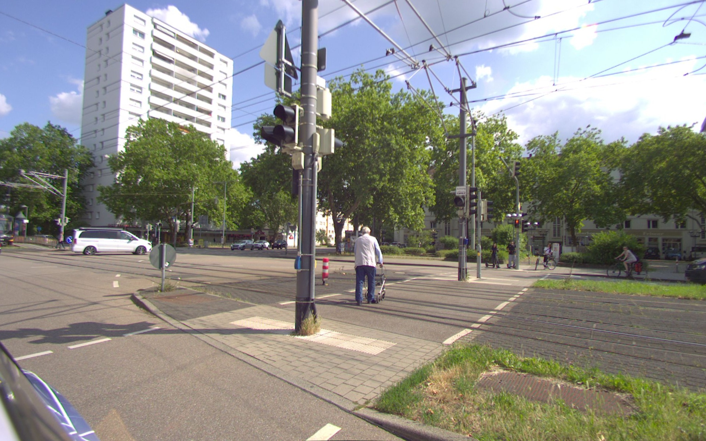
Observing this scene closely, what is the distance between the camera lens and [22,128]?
222 ft

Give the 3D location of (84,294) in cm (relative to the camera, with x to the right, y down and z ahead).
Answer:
(-669, 186, 933)

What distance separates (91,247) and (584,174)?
5399 cm

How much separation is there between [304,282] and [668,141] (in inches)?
2284

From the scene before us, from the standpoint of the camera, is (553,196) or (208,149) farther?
(208,149)

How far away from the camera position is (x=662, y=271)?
23.1 meters

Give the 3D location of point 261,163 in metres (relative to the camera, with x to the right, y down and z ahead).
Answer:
(-8.37, -5.28, 35.73)

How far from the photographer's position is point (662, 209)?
53.2 metres

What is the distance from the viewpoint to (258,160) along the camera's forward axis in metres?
42.7

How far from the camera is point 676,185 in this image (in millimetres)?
46971

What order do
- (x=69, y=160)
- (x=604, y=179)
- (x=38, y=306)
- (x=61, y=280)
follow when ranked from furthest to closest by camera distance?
(x=69, y=160) → (x=604, y=179) → (x=61, y=280) → (x=38, y=306)

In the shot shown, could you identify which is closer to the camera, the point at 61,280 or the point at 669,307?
the point at 669,307

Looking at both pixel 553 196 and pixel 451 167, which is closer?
pixel 553 196

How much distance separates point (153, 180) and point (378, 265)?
58076mm

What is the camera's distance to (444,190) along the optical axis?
2259 inches

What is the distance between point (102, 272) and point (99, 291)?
19.7 feet

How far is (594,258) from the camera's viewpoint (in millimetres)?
24633

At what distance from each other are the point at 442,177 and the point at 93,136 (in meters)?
71.3

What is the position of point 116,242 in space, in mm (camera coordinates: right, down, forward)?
(-17044, 1673, 27033)

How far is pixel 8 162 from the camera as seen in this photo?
6548 centimetres

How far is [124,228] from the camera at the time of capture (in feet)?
191

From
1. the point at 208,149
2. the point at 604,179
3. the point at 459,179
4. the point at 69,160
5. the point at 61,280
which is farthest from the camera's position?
the point at 69,160

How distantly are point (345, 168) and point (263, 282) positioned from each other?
72.9ft
